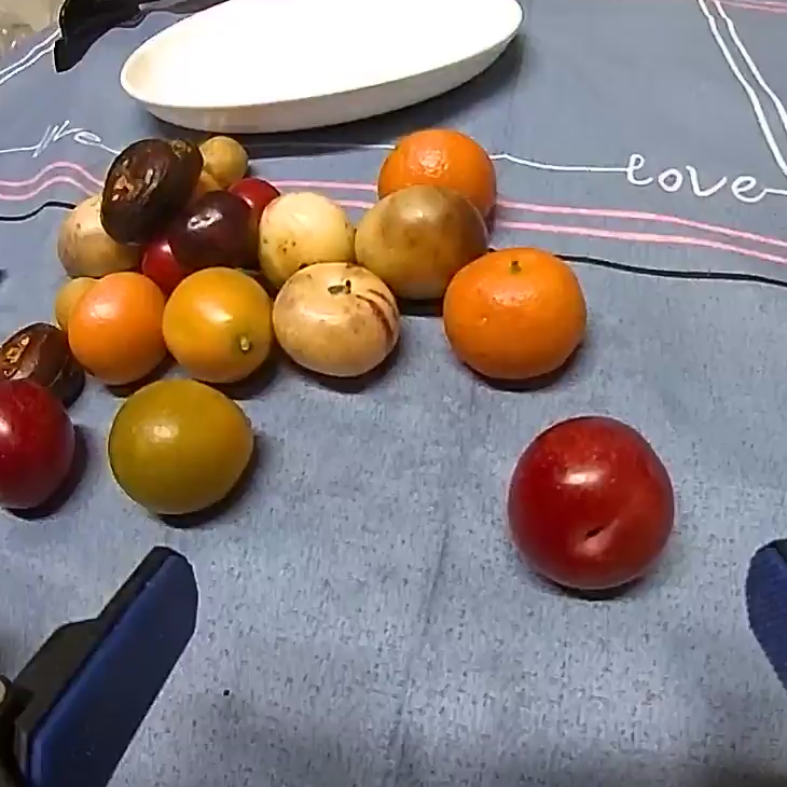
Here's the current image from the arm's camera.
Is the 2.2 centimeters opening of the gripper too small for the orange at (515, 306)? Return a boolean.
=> true
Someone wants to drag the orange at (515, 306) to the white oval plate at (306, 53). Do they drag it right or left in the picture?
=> left
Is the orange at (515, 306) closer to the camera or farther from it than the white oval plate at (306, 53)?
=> closer
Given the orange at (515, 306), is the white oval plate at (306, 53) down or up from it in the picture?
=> up
